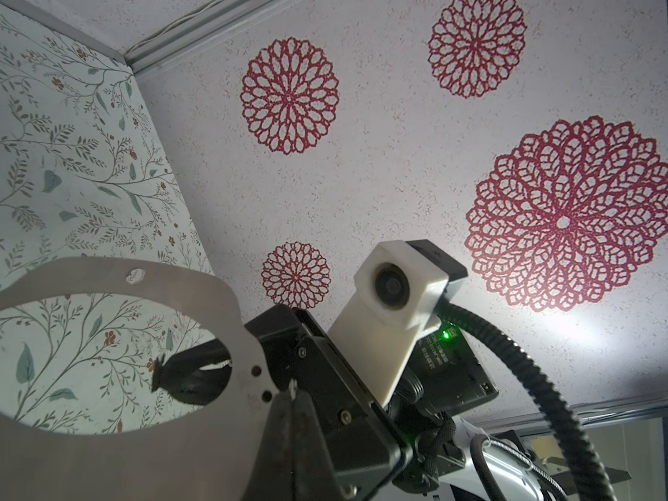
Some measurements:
Tell me the distance from the viewpoint to the point at (x=249, y=193). I need it in millimeters.
Estimated at 630 mm.
Which has the larger depth value, the point at (x=333, y=153) or the point at (x=158, y=355)?
That would be the point at (x=333, y=153).
How far from the point at (x=234, y=263) is the point at (x=333, y=153)? I need it in millimeters.
It's about 339 mm.
How far from the camera would you say the point at (x=581, y=170) is? I need it in millimeters.
The depth is 648 mm.
What's the depth of the point at (x=234, y=263) in this frame? I need it in millimeters.
That's 672 mm.
